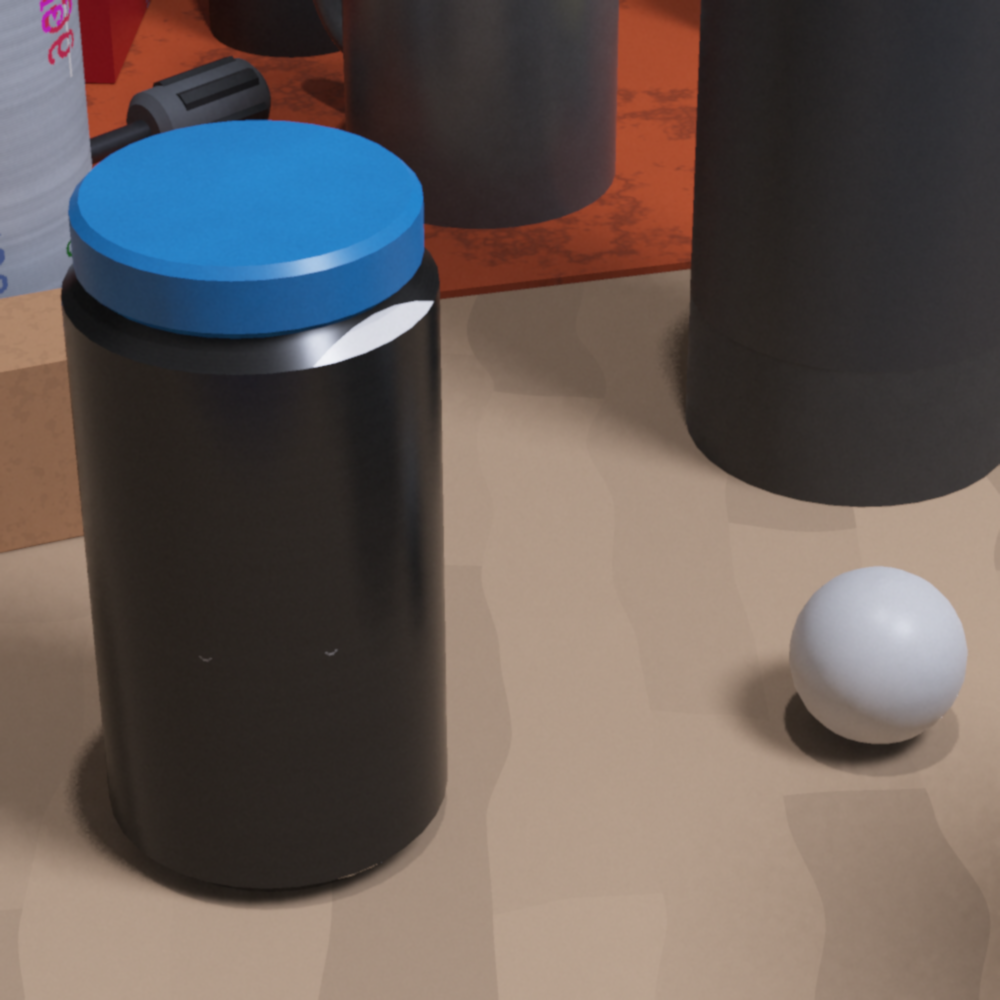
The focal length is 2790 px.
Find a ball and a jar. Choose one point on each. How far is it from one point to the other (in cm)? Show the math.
Ball: at (878, 655), depth ≈ 60.9 cm
Jar: at (261, 498), depth ≈ 53.2 cm
Gap in the image plane ≈ 13.3 cm
Depth gap = 60.9 − 53.2 = 7.7 cm
Distance = √(gap in the image plane² + depth gap²) = √(13.3² + 7.7²) = 15.4 cm
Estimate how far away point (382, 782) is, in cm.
57.9
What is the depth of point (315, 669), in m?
0.56
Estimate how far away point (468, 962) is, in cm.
57.2
